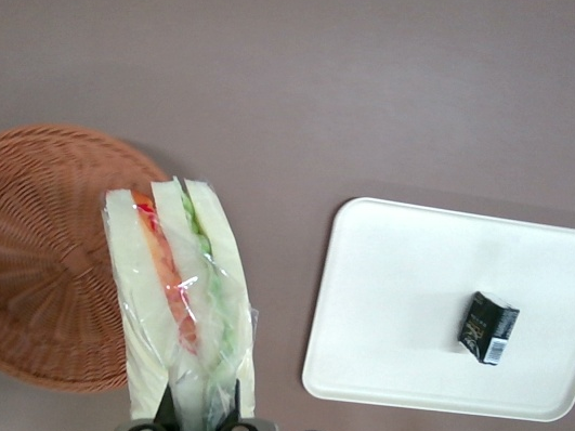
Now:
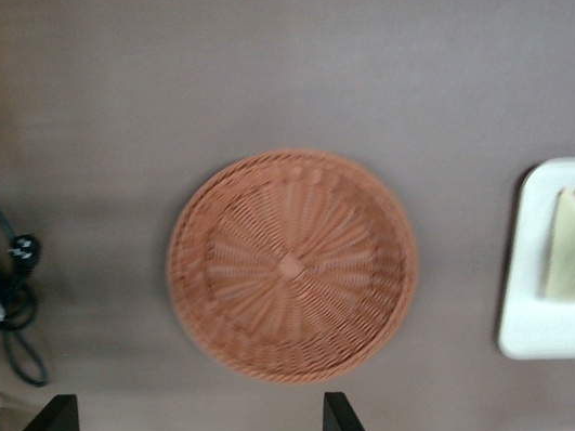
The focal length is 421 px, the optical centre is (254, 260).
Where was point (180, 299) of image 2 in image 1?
out of view
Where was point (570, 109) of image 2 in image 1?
[387, 148]
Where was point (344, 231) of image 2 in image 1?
hidden
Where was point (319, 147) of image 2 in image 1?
[125, 135]
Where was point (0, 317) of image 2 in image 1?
out of view
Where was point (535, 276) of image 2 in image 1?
[342, 313]
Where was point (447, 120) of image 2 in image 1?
[265, 133]
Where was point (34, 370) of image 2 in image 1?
out of view
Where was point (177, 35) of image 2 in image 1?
out of view
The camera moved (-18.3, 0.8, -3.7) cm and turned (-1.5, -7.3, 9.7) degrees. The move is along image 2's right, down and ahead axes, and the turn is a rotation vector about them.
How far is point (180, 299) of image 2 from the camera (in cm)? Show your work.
In image 1: out of view, so can't triangulate
Depth: about 51.4 cm
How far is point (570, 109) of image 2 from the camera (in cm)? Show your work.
In image 1: (387, 148)
Lens distortion: small
Without the rotation = (387, 148) rotated by (1.5, 7.3, -9.7) degrees = (426, 104)
Disparity in x = 426 - 570 = -144 px
Pixels from centre = 426 - 254 = 172 px
Depth = (focal length * move right - pixels from centre * move ahead) / disparity = (421 * (-18.3) - 172 * (-3.7)) / (-144) = (-7704.3 - (-636.4)) / (-144) = -7067.9 / (-144) = 49.1 cm
